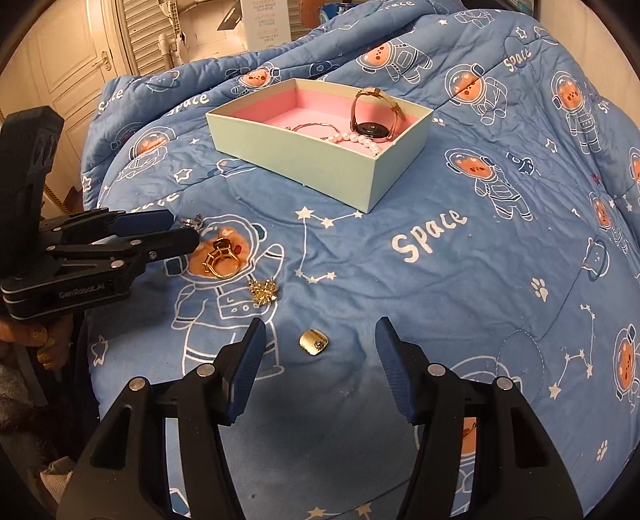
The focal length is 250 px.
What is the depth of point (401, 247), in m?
0.161
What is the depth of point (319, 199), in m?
0.191
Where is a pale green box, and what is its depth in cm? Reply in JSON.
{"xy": [361, 179], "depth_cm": 16.1}
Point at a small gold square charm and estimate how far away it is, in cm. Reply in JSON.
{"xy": [314, 342], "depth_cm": 12.4}
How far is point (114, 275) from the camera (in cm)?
8.5
